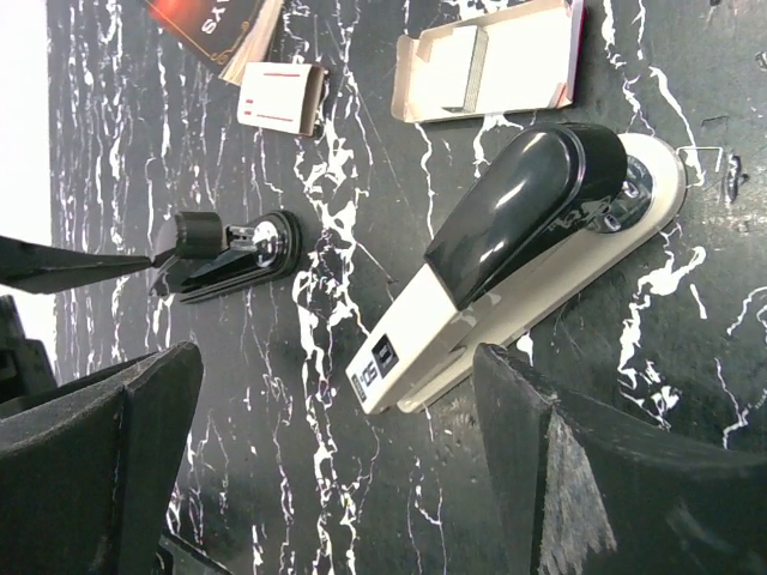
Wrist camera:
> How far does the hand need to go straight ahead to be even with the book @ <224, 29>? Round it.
28 cm or so.
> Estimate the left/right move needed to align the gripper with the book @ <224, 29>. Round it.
That's 8 cm to the left.
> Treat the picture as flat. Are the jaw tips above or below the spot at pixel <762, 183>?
In the picture, the jaw tips are below the spot at pixel <762, 183>.
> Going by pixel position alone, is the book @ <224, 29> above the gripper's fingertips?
Yes.
